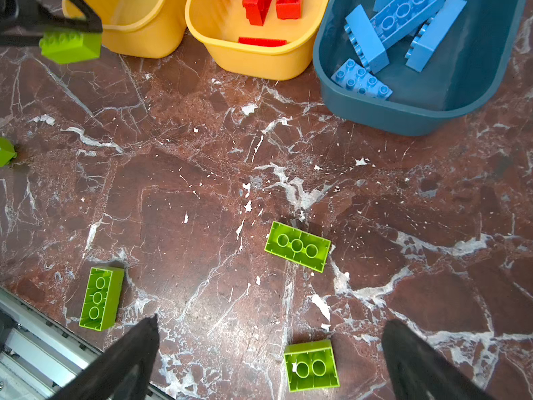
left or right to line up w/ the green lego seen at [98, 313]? Left
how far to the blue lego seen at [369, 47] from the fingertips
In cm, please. 28.7cm
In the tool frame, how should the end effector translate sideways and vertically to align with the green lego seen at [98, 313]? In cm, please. Left 20.5cm, then down 15.7cm
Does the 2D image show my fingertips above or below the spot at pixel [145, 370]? Above
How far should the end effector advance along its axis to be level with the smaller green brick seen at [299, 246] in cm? 13.6cm
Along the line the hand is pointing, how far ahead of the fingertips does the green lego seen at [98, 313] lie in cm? 13.2cm
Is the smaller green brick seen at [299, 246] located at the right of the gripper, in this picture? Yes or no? Yes
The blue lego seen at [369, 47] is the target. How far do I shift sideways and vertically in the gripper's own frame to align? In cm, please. Right 11.7cm, then up 11.3cm
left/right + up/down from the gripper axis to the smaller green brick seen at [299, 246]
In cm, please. Right 3.7cm, then down 6.7cm
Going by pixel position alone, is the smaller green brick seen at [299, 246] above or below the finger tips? Above
